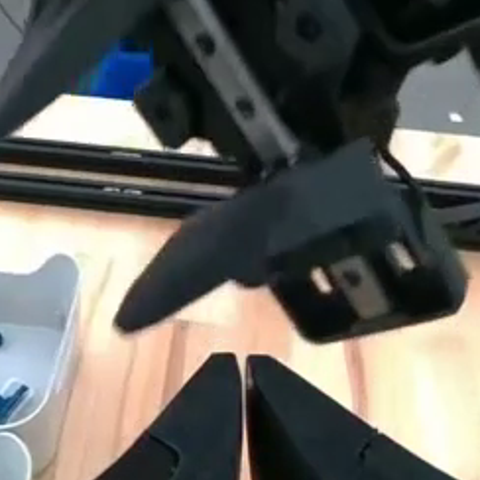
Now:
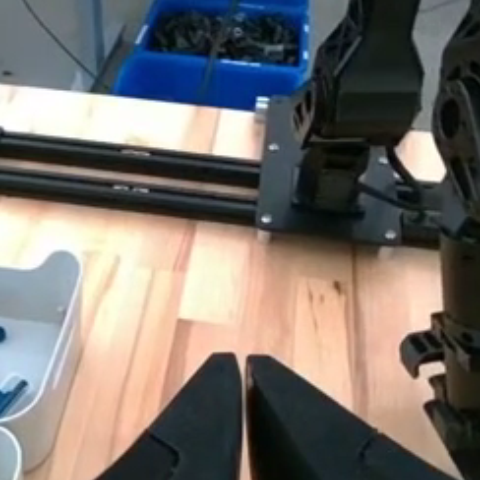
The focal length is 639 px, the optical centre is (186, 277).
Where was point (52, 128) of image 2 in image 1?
[39, 131]
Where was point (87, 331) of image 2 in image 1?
[86, 334]
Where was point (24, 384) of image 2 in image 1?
[25, 389]
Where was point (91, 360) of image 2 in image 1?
[91, 364]
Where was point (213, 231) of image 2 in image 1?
hidden
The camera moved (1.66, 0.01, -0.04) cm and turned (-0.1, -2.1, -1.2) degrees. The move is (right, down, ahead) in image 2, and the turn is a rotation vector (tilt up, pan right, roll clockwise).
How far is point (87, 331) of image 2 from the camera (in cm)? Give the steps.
In image 1: (86, 334)
Lens distortion: small
Corrected for the turn = (86, 334) rotated by (0.1, 2.1, 1.2) degrees = (109, 331)
Disparity in x = 109 − 87 = 22 px
Pixels from centre = 109 − 186 = -77 px
Depth = (focal length × move right − pixels from centre × move ahead) ÷ disparity = (639 × 1.66 − (-77) × (-0.04)) ÷ 22 = (1060.74 − 3.08) ÷ 22 = 1057.66 ÷ 22 = 48.1 cm
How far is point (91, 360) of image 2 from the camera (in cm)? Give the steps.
In image 1: (91, 364)
Lens distortion: small
Corrected for the turn = (91, 364) rotated by (0.1, 2.1, 1.2) degrees = (113, 361)
Disparity in x = 113 − 91 = 22 px
Pixels from centre = 113 − 186 = -73 px
Depth = (focal length × move right − pixels from centre × move ahead) ÷ disparity = (639 × 1.66 − (-73) × (-0.04)) ÷ 22 = (1060.74 − 2.92) ÷ 22 = 1057.82 ÷ 22 = 48.1 cm
